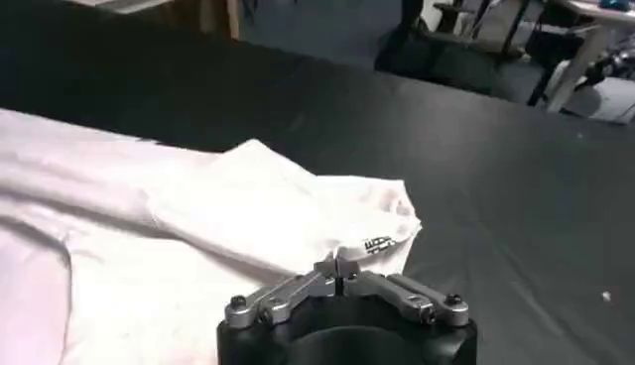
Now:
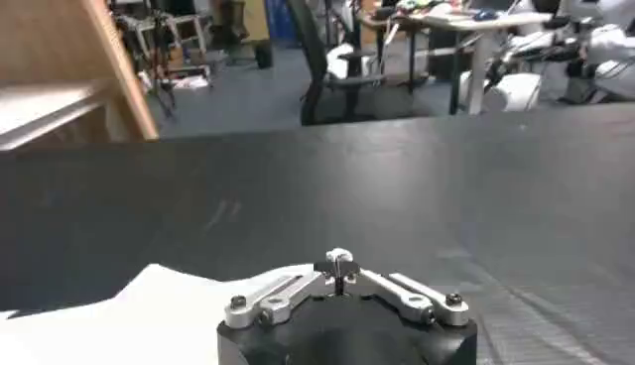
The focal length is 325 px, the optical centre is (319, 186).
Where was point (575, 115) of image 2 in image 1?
out of view
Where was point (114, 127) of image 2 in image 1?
[205, 17]
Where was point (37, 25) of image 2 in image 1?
out of view
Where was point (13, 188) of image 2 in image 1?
[137, 54]
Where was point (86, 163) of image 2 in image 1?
[193, 49]
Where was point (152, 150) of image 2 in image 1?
[247, 54]
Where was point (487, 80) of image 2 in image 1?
[584, 78]
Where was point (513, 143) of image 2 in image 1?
[566, 148]
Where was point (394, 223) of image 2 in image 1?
[432, 178]
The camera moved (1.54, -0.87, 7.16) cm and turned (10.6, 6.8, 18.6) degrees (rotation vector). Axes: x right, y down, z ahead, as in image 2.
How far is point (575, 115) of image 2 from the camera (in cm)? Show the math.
Match in image 1: out of view, so can't triangulate
Estimated depth ≈ 44.5 cm
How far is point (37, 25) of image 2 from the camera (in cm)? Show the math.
Match in image 1: out of view, so can't triangulate
Estimated depth ≈ 116.4 cm
